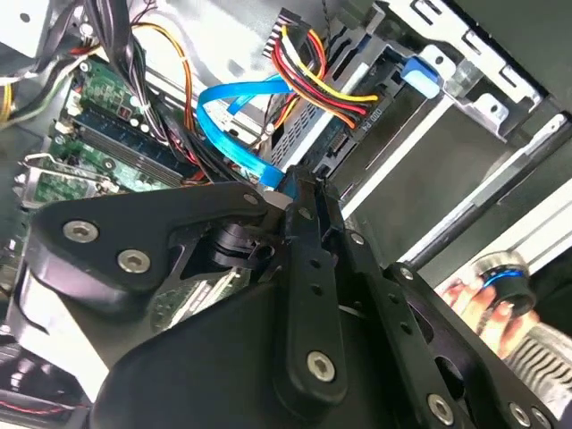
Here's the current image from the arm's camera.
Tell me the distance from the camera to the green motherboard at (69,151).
It's roughly 31.3 cm from the lens.

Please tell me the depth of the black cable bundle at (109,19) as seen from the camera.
16.5 cm or so.

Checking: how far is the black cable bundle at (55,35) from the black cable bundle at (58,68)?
They're about 8.9 cm apart.

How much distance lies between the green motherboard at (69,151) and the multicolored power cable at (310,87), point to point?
Close to 25.5 cm.

